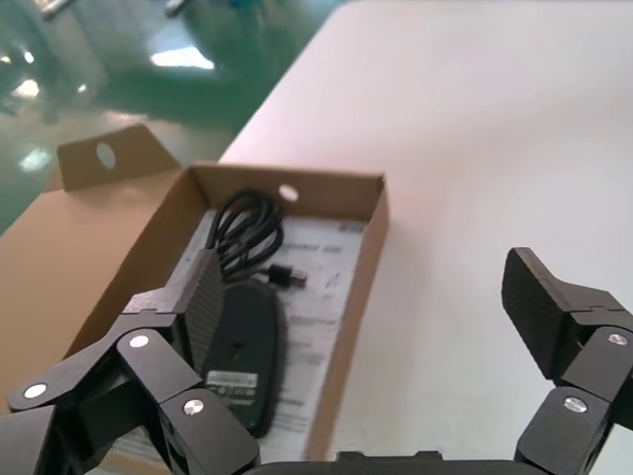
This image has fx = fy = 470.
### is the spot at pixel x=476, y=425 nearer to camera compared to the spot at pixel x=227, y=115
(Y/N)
Y

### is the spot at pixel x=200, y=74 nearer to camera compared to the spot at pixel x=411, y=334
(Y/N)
N

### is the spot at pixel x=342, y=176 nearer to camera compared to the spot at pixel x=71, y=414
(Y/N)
N

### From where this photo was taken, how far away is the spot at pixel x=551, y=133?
Approx. 17.4 in

